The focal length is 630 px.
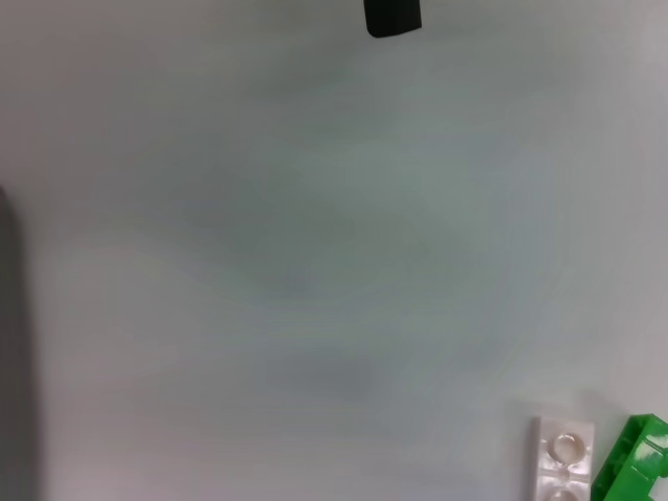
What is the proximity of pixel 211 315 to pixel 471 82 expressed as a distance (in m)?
0.121

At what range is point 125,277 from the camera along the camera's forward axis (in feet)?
0.710

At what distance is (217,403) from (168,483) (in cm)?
2.8

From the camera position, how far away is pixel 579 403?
19.5 cm

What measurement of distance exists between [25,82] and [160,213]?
76mm

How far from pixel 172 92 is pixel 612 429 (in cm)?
18.5

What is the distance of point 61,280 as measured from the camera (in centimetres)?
21.8

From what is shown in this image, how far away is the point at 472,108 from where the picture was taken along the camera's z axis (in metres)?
0.223

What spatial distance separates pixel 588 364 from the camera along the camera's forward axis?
7.77 inches

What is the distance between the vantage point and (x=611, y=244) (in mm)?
206

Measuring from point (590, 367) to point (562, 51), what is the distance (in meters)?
0.110

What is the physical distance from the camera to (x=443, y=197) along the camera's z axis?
215mm

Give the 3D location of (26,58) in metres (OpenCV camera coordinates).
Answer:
(-0.113, -0.074, 0.242)

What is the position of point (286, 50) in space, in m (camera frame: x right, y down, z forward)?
(-0.015, -0.075, 0.235)

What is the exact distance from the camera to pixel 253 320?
0.686 ft

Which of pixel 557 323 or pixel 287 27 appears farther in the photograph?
pixel 287 27

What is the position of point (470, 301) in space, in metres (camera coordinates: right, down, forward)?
(0.046, 0.015, 0.205)

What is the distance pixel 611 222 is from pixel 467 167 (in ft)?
0.162

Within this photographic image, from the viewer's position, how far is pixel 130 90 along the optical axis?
23.5 centimetres

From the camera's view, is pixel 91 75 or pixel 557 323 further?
pixel 91 75
